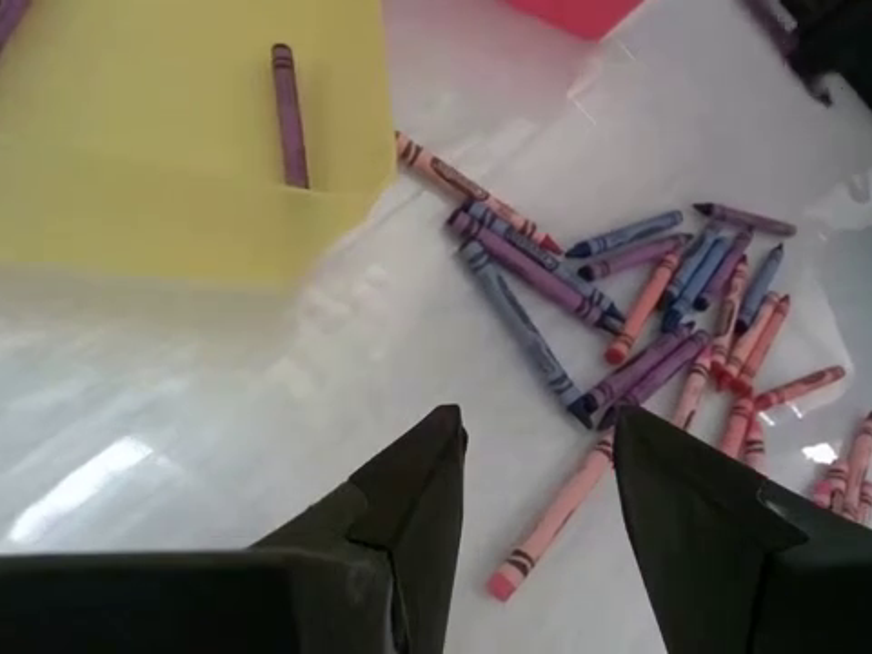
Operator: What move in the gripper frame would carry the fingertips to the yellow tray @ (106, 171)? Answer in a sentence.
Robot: Go 9.2 cm to the left, 4.5 cm up and 3.4 cm forward.
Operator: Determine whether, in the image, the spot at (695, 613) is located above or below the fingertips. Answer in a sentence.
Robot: The spot at (695, 613) appears below the fingertips in the image.
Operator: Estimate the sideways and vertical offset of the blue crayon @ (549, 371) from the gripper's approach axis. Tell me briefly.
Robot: Move 1.6 cm to the right and 4.3 cm down.
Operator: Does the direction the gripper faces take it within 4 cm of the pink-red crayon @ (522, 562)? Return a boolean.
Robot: False
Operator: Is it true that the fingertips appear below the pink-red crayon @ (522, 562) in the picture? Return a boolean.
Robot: False.
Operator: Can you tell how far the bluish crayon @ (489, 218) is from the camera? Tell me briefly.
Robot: The bluish crayon @ (489, 218) sits 25.6 cm from the camera.
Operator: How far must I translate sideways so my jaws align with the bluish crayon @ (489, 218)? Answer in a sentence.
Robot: Seen from the wrist camera, the bluish crayon @ (489, 218) is offset from the fingertips by 0.8 cm to the left.
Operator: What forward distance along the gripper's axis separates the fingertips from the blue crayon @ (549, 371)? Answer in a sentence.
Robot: Counting only the direction the gripper points, the blue crayon @ (549, 371) is ahead of the jaw tips by 12.8 cm.
